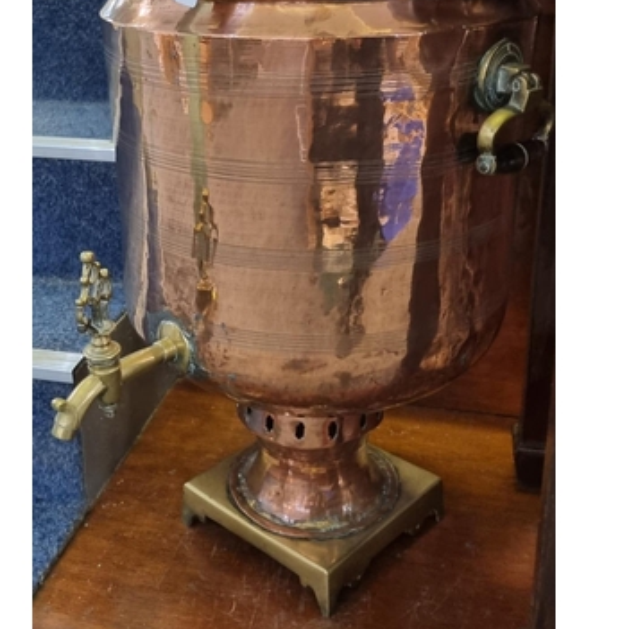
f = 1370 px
(1) What's the distance between the point at column 336, row 275 and the wooden furniture leg at column 538, row 346 (centimetres)?
Solution: 32.8 cm
(2) Depth estimate for the wooden furniture leg at column 538, row 346, please. (Unit: centimetres)
Solution: 135.4 cm
(3) Camera-to-samovar body at column 314, row 189 range (centimetres)?
Solution: 109.4 cm
